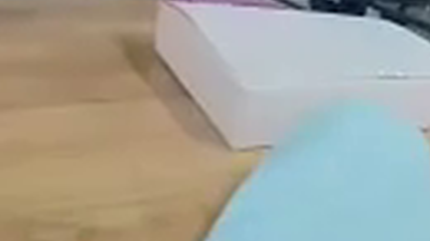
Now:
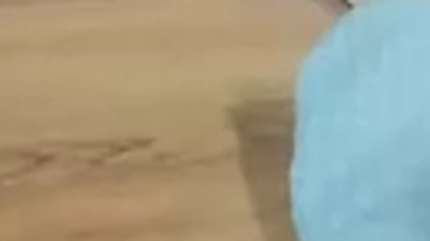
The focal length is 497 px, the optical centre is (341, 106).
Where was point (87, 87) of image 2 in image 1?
out of view
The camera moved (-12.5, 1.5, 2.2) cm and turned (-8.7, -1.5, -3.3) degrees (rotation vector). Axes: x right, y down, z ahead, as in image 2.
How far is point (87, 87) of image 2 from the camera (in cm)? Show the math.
Match in image 1: out of view, so can't triangulate
Estimated depth ≈ 24.1 cm
